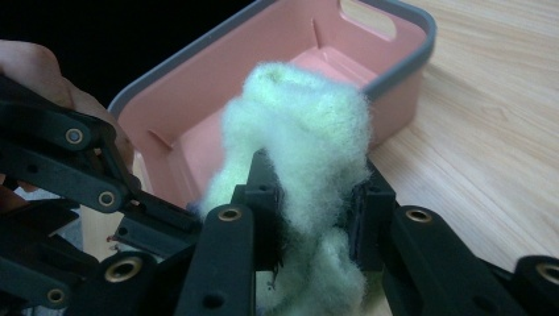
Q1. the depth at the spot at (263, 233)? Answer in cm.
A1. About 7.7 centimetres

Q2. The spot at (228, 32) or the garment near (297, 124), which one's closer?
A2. The garment near (297, 124)

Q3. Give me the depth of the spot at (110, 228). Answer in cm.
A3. About 31.2 centimetres

